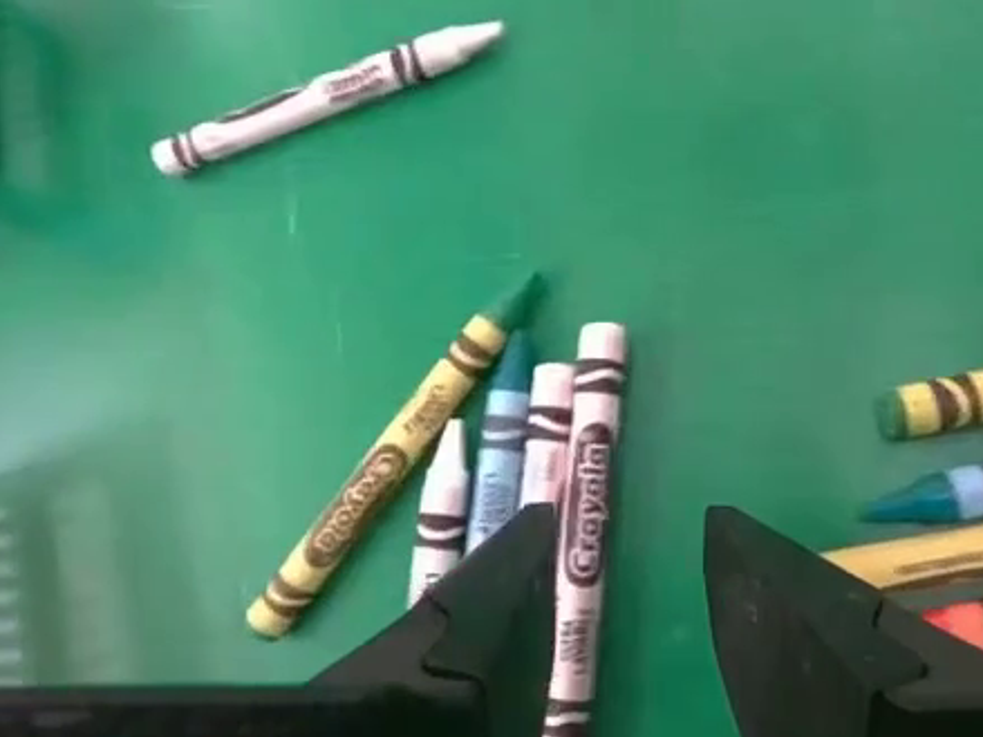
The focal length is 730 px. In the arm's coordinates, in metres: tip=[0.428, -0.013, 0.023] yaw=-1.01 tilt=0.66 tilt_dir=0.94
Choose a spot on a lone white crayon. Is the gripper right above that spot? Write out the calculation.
Lone white crayon: pixel (328, 101)
Spot straight below the gripper: (660, 548)
Error right in the picture ≈ -0.073 m
Error up in the picture ≈ 0.104 m
Picture right, in the arm's axes = (cos(yaw), sin(yaw)) = (cos(-1.01), sin(-1.01)) = (0.532, -0.847)
Picture up, in the arm's axes = (-sin(yaw), cos(yaw)) = (0.847, 0.532)
Move = error right × picture right + error up × picture up = -0.073 × (0.532, -0.847) + 0.104 × (0.847, 0.532) = (0.049, 0.117) m
Target = tip + move = (0.428, -0.013) + (0.049, 0.117) = (0.477, 0.104) m
Length of the move = √(0.049² + 0.117²) = 0.127 m
Lined up (within 0.02 m)? 0.127 ≥ 0.02, so no
